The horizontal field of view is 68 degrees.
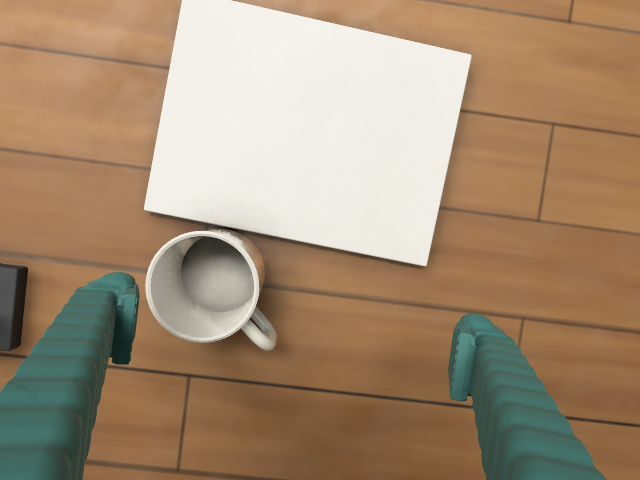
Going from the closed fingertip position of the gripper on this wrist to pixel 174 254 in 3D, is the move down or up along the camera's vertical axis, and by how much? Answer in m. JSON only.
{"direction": "up", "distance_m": 0.044}

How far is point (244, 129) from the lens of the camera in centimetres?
45.4

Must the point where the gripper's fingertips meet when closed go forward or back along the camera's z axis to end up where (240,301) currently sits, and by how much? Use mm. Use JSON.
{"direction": "forward", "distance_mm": 175}

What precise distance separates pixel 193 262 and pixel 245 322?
115 mm

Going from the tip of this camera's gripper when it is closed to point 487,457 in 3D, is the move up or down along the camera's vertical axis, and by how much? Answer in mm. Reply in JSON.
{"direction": "down", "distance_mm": 21}

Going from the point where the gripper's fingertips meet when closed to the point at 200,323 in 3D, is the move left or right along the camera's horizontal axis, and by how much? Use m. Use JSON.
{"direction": "left", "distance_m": 0.092}

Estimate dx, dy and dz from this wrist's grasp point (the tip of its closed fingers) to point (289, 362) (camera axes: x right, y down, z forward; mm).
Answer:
(-17, 68, 187)

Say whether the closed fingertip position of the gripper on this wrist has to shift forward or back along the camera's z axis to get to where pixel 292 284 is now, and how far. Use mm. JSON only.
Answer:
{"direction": "forward", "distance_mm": 182}

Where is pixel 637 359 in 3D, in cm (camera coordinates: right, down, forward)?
(33.3, 12.5, 50.0)

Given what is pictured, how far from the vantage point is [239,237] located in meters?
0.429

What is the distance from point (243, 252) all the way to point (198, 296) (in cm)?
11.7

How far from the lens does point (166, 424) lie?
0.483 meters

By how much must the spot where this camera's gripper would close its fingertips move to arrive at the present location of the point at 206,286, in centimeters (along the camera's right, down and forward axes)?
(-9.7, -1.1, 17.3)

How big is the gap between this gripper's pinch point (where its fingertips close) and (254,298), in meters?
0.094

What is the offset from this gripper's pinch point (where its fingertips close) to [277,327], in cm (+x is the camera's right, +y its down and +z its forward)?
(-2.9, 3.2, 18.4)

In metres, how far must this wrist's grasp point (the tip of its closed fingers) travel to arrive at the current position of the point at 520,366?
0.134

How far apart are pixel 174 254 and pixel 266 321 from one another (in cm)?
10.5

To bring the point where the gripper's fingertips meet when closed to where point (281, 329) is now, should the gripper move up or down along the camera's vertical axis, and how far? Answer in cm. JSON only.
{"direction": "down", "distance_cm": 3.4}

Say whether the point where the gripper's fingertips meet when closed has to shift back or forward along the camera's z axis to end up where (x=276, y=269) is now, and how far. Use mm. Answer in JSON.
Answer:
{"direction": "forward", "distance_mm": 181}

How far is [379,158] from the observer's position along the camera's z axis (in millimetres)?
461
